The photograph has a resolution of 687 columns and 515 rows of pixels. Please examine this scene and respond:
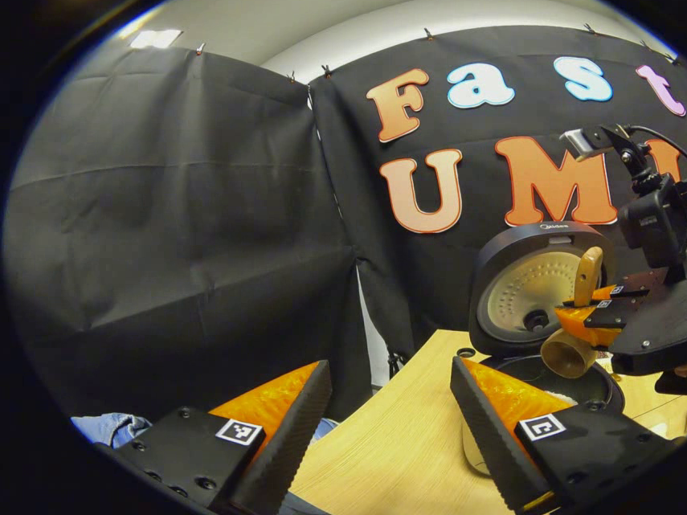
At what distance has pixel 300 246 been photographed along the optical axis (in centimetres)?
91.5

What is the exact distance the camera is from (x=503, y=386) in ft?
0.277

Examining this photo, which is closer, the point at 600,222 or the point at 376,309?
the point at 600,222

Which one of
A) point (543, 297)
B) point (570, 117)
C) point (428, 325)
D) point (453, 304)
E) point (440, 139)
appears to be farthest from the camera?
point (428, 325)

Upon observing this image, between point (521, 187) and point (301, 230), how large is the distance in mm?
759

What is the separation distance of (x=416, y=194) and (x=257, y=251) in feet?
1.923

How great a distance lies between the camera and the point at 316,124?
108.4 centimetres

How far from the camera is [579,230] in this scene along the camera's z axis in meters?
0.207

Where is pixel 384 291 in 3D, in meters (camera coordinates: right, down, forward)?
(0.184, 0.176, 1.150)

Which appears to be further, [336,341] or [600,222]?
[336,341]

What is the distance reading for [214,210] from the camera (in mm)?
645

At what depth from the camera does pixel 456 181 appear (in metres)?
0.747

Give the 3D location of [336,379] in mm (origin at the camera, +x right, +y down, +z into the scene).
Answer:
(-52, 626, 1048)

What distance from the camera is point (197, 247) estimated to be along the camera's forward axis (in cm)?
59.0

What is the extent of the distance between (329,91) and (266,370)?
137.1 cm

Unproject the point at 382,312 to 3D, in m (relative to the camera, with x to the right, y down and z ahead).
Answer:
(0.182, 0.300, 1.181)

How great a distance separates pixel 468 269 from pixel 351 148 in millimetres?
743

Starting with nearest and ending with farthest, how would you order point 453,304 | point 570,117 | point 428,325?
point 570,117, point 453,304, point 428,325

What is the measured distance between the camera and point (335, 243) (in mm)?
1071

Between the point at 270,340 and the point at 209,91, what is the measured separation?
96.0cm

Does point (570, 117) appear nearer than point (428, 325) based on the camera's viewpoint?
Yes

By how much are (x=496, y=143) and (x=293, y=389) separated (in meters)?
0.852

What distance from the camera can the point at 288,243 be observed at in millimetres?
870
